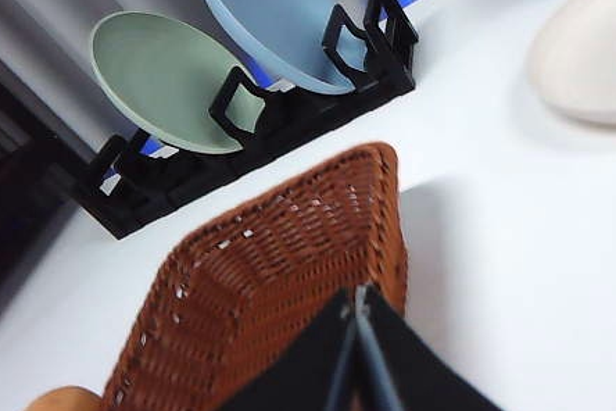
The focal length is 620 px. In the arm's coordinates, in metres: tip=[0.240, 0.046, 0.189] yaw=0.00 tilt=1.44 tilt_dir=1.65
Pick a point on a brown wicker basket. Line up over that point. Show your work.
Brown wicker basket: pixel (242, 285)
Where the gripper would land: below the picture
Gap right in the picture: about -0.176 m
Gap up in the picture: about 0.268 m
Picture right, in the arm's axes = (cos(yaw), sin(yaw)) = (cos(0.00), sin(0.00)) = (1.000, 0.000)
Picture up, in the arm's axes = (-sin(yaw), cos(yaw)) = (0.000, 1.000)
Move = gap right * picture right + gap up * picture up = -0.176 * (1.000, 0.000) + 0.268 * (0.000, 1.000) = (-0.176, 0.268) m
Target = tip + move = (0.240, 0.046) + (-0.176, 0.268) = (0.064, 0.314) m
Length of the move = sqrt((-0.176)^2 + 0.268^2) = 0.321 m
Lined up already (within 0.02 m)? 0.321 >= 0.02, so no
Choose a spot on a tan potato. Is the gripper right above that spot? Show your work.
Tan potato: pixel (65, 406)
Where the gripper would land: below the picture
Gap right in the picture: about -0.271 m
Gap up in the picture: about 0.178 m
Picture right, in the arm's axes = (cos(yaw), sin(yaw)) = (cos(0.00), sin(0.00)) = (1.000, 0.000)
Picture up, in the arm's axes = (-sin(yaw), cos(yaw)) = (0.000, 1.000)
Move = gap right * picture right + gap up * picture up = -0.271 * (1.000, 0.000) + 0.178 * (0.000, 1.000) = (-0.271, 0.178) m
Target = tip + move = (0.240, 0.046) + (-0.271, 0.178) = (-0.031, 0.224) m
Length of the move = sqrt((-0.271)^2 + 0.178^2) = 0.324 m
Lined up (within 0.02 m)? 0.324 >= 0.02, so no
